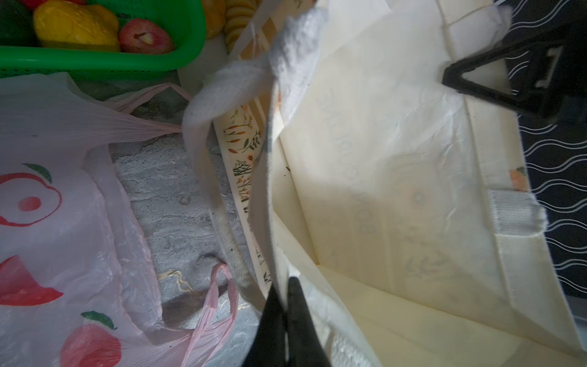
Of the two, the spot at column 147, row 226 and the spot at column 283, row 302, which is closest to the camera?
The spot at column 283, row 302
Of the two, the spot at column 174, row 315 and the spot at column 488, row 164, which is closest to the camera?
The spot at column 488, row 164
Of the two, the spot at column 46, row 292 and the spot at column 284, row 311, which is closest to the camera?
The spot at column 284, row 311
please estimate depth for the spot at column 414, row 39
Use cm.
18.9 cm
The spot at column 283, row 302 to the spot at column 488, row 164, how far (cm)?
22.9 cm
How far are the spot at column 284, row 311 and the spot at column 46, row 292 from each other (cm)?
29.4 cm
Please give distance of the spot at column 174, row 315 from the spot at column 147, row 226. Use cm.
11.3 cm
